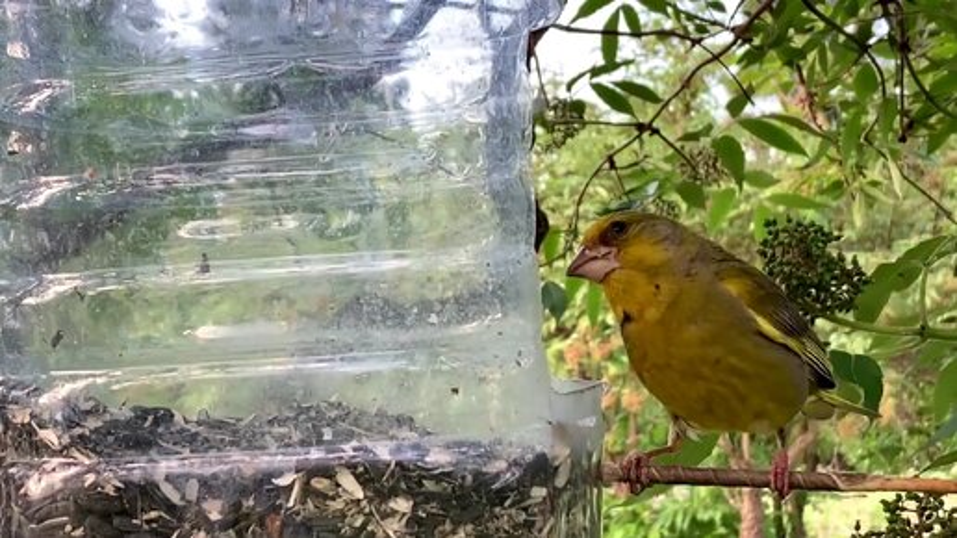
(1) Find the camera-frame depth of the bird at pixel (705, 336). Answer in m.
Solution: Roughly 0.803 meters
